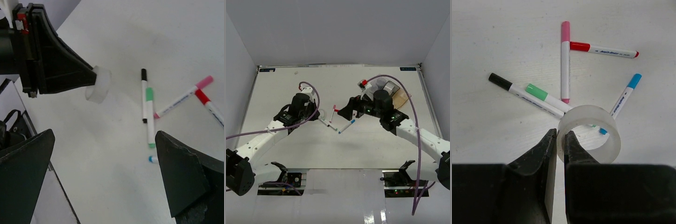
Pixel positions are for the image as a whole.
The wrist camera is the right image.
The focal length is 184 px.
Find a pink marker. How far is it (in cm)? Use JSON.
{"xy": [566, 61], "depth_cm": 27.6}
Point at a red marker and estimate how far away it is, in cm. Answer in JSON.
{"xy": [604, 49], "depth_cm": 29.6}
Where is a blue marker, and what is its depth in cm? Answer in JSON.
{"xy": [624, 98], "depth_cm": 31.2}
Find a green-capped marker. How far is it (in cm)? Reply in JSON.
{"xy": [545, 98], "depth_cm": 26.6}
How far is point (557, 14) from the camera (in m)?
0.276
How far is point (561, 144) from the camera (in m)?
0.141
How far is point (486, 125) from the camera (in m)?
0.254
